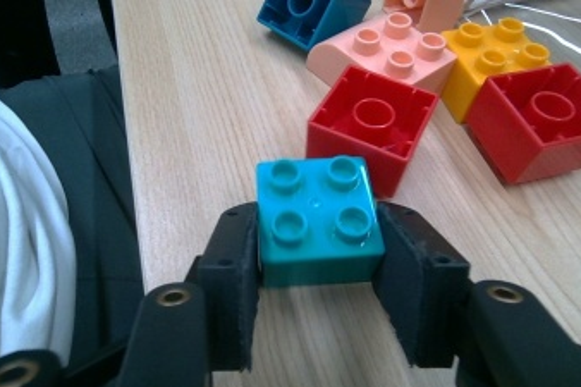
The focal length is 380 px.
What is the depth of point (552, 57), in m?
0.164
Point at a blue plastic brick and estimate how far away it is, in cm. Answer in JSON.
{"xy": [311, 18], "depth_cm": 15.5}
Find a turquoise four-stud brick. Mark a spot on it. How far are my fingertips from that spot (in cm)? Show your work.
Where the fingertips would meet: at (316, 228), depth ≈ 11.2 cm
Turquoise four-stud brick: at (317, 222), depth ≈ 8.6 cm
Ahead = object depth - fingertip depth = 8.6 - 11.2 = -2.6 cm
Right of the fingertips ≈ -0.2 cm
Down from the fingertips ≈ -0.3 cm
Straight-line distance = √(ahead² + right² + down²) = √((-2.6)² + (-0.2)² + (-0.3)²) = 2.6 cm
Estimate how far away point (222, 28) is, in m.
0.176
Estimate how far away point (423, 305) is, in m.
0.070
